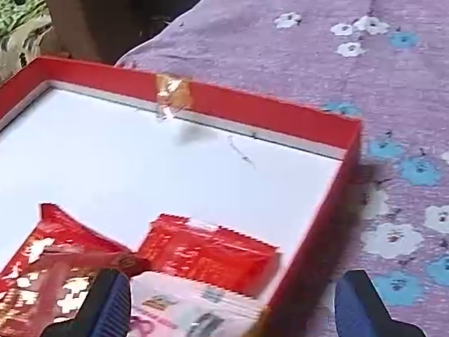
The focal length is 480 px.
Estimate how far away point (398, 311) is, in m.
0.186
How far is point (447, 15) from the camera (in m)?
0.345
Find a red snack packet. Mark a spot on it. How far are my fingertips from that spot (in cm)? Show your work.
Where the fingertips would meet: pixel (234, 287), depth ≈ 12.9 cm
Red snack packet: pixel (179, 245), depth ≈ 21.5 cm
Forward = object depth - fingertip depth = 21.5 - 12.9 = 8.6 cm
Right of the fingertips ≈ -2.4 cm
Down from the fingertips ≈ 0.5 cm
Distance = √(forward² + right² + down²) = √(8.6² + (-2.4)² + 0.5²) = 8.9 cm
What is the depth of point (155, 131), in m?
0.304
